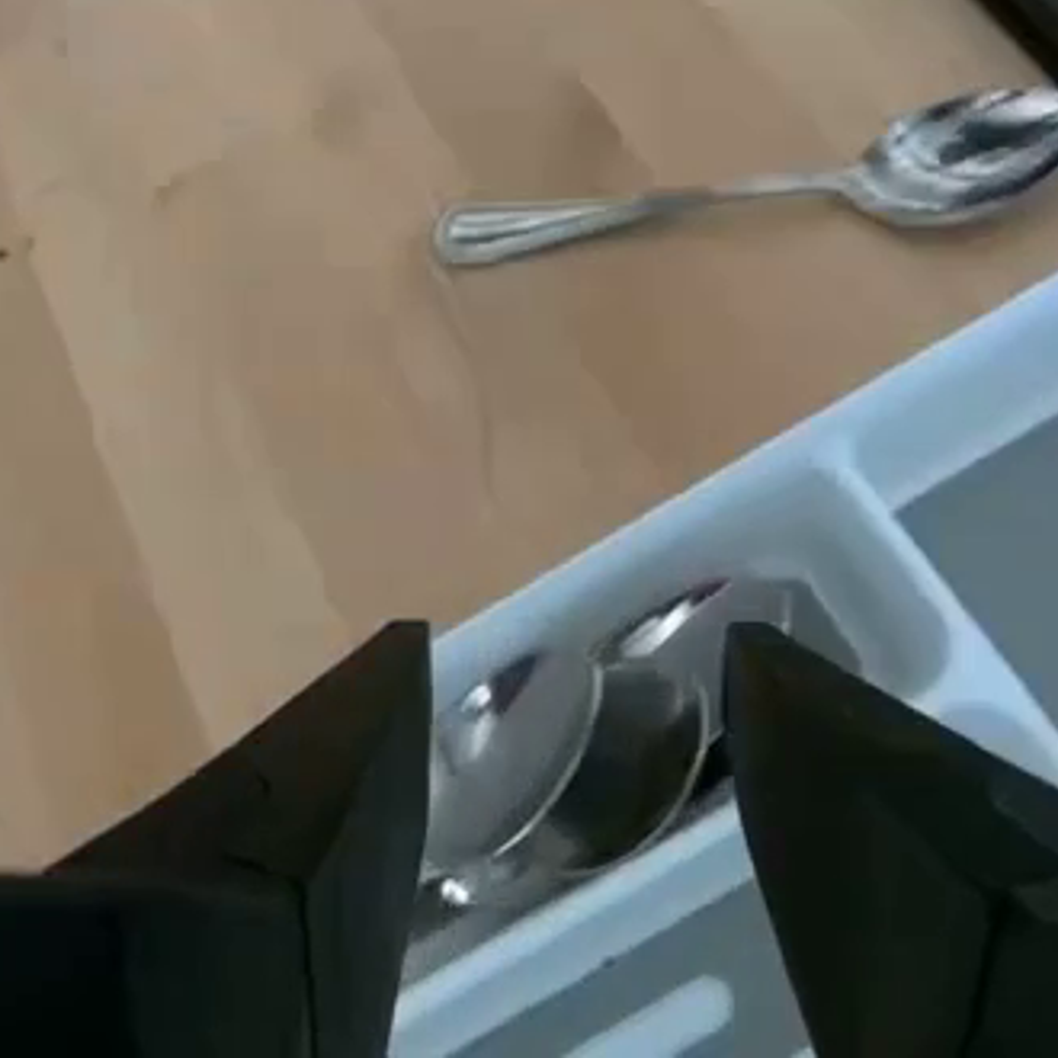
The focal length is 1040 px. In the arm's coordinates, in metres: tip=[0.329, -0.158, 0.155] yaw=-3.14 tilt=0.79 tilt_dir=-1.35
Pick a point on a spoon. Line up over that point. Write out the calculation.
Spoon: at (985, 142)
Where the gripper would land: (656, 794)
Error right in the image ≈ 0.099 m
Error up in the image ≈ 0.176 m
Image right, in the arm's axes = (cos(yaw), sin(yaw)) = (cos(-3.14), sin(-3.14)) = (-1.000, -0.002)
Image up, in the arm's axes = (-sin(yaw), cos(yaw)) = (0.002, -1.000)
Move = error right × image right + error up × image up = 0.099 × (-1.000, -0.002) + 0.176 × (0.002, -1.000) = (-0.099, -0.176) m
Target = tip + move = (0.329, -0.158) + (-0.099, -0.176) = (0.230, -0.334) m
Length of the move = √((-0.099)² + (-0.176)²) = 0.202 m
Lined up to begin with (within 0.02 m)? 0.202 ≥ 0.02, so no
